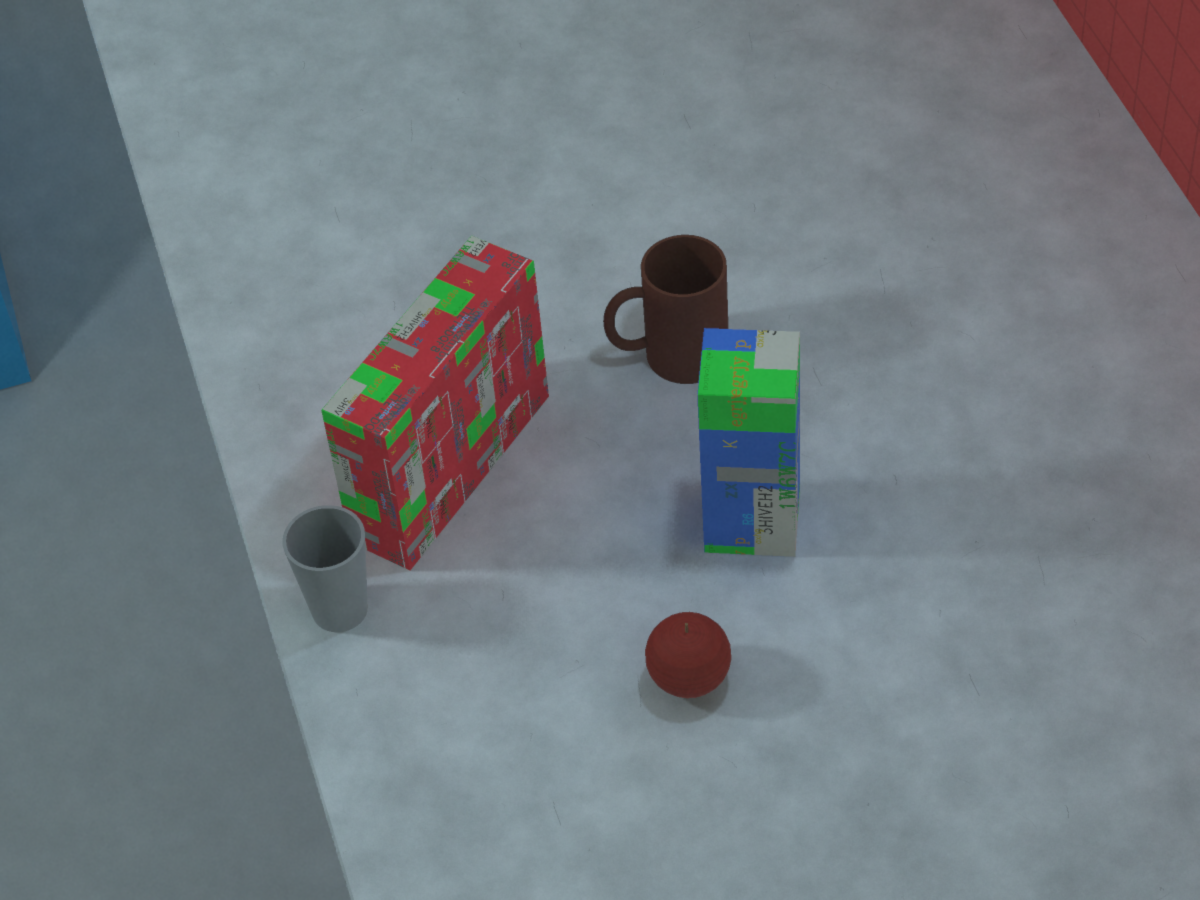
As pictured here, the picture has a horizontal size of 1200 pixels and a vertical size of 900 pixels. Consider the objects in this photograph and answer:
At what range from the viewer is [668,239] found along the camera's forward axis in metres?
2.23

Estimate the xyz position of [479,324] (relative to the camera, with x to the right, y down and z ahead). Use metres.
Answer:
(-0.097, -0.101, 2.094)

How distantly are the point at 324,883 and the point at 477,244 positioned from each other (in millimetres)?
949

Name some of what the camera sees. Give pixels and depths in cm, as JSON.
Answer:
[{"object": "mug", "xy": [676, 305], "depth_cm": 219.2}]

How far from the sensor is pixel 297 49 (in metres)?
2.58

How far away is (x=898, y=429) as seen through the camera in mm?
2222

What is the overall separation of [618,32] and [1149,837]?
1011mm

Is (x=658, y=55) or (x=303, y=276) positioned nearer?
(x=303, y=276)

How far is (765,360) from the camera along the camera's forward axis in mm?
2013

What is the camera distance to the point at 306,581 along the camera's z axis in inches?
81.09

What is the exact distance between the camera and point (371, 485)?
208.8cm

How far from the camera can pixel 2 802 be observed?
2.91 m

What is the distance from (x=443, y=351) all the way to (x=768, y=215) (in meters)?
0.44

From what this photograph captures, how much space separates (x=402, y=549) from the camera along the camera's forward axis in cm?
213.6

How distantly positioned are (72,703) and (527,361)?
1031 millimetres

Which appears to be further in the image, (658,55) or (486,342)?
(658,55)

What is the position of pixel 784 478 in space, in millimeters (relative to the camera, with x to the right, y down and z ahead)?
(146, 23, 2063)

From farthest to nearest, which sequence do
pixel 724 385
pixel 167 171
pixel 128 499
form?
1. pixel 128 499
2. pixel 167 171
3. pixel 724 385
